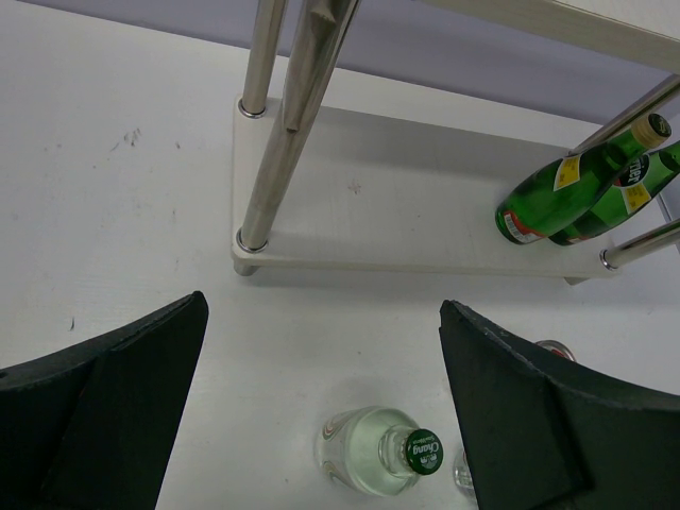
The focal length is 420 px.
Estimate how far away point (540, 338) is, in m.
0.535
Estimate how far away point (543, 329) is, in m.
0.542
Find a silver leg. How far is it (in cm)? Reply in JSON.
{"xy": [268, 21], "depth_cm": 35.2}
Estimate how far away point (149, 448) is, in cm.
10.7
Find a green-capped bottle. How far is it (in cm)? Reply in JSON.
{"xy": [550, 199], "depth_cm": 42.8}
